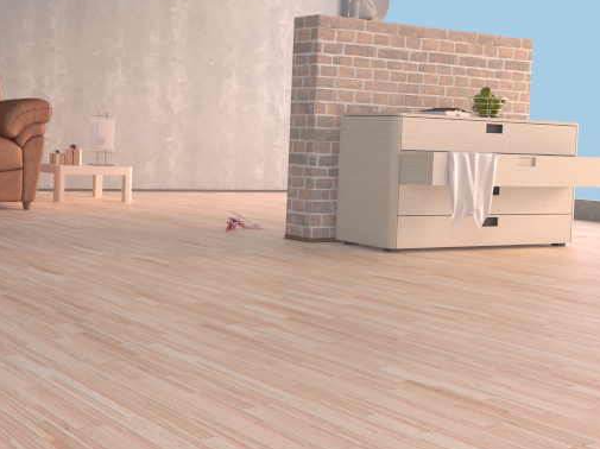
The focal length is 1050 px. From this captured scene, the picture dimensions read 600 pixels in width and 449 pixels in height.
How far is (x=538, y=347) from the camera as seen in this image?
2605 millimetres

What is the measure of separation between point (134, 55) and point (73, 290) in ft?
17.7

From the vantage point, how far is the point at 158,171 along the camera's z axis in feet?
27.9

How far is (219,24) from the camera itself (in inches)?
342

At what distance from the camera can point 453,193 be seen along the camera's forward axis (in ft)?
14.6

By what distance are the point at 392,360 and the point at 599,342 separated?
644 mm

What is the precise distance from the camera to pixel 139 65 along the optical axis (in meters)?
8.32

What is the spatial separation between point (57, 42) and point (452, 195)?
443cm

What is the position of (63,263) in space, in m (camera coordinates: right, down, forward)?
(-0.86, 0.14, 3.80)

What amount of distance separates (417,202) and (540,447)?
2961 mm

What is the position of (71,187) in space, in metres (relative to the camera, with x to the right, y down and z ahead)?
(-1.76, -0.29, 8.09)

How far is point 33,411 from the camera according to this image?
181 cm

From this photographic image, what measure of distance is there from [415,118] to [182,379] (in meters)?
2.74

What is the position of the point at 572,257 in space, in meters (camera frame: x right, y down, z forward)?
(1.22, 0.14, 4.77)

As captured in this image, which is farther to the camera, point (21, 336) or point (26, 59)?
point (26, 59)

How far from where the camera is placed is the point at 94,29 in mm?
8073

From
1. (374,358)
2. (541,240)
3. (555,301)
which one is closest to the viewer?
(374,358)

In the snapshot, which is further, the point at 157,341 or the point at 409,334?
the point at 409,334

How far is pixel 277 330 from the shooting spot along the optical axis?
2.67m

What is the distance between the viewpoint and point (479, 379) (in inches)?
87.5

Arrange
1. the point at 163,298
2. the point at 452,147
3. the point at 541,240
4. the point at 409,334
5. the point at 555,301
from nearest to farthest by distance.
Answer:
the point at 409,334, the point at 163,298, the point at 555,301, the point at 452,147, the point at 541,240

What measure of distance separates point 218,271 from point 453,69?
6.97 feet

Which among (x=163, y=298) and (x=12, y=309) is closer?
(x=12, y=309)
